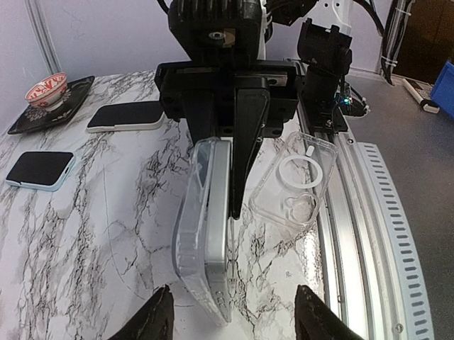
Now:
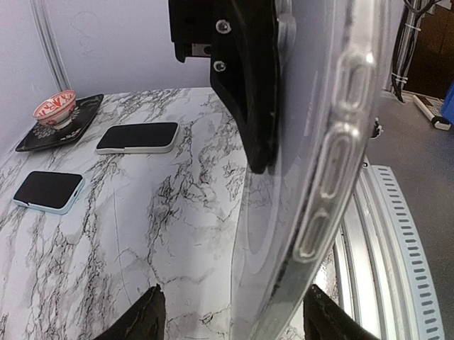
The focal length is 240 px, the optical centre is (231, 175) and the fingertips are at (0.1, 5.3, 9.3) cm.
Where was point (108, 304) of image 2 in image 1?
[96, 274]
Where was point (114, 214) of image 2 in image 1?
[104, 189]
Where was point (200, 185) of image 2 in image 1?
[187, 159]
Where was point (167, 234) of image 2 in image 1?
[155, 205]
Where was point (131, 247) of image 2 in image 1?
[120, 219]
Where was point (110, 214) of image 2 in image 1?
[100, 189]
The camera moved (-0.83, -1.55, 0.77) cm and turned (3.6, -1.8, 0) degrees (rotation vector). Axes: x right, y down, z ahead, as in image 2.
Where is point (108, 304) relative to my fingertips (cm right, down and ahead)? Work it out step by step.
Same point in image 1: (96, 274)
Lens distortion: too large to triangulate
Depth ≈ 20.4 cm
Right of the camera ≈ -13.0 cm
Down from the camera ≈ 13.6 cm
From the fingertips = (right, down, depth) − fingertips = (-13.0, 13.6, 20.4) − (0.1, 5.3, 9.3) = (-13.1, 8.3, 11.1) cm
Between the fingers? no
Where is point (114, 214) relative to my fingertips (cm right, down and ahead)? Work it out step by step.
Same point in image 1: (104, 189)
Lens distortion: too large to triangulate
Depth ≈ 28.9 cm
Right of the camera ≈ -15.5 cm
Down from the camera ≈ 5.3 cm
From the fingertips = (right, down, depth) − fingertips = (-15.5, 5.3, 28.9) − (0.1, 5.3, 9.3) = (-15.6, 0.0, 19.6) cm
Between the fingers? no
